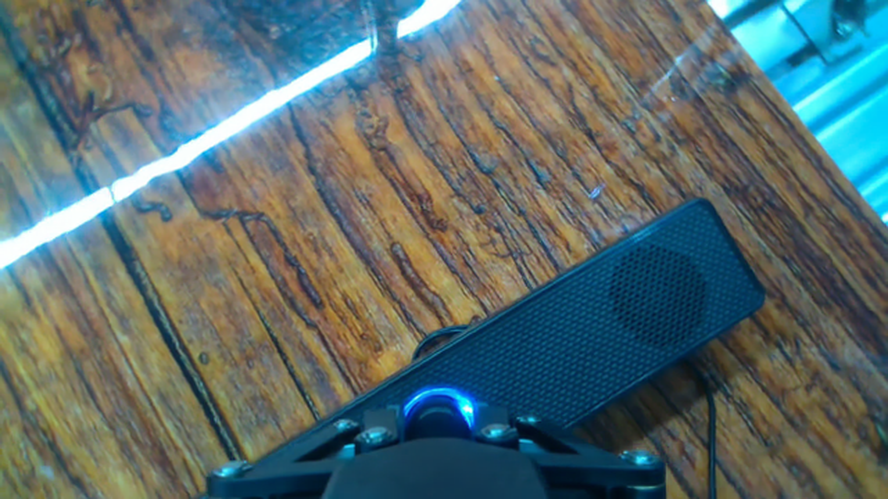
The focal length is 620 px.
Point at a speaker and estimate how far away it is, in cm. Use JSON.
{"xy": [630, 311], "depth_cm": 27.5}
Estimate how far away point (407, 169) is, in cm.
34.4
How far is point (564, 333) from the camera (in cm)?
27.3
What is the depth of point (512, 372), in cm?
26.9
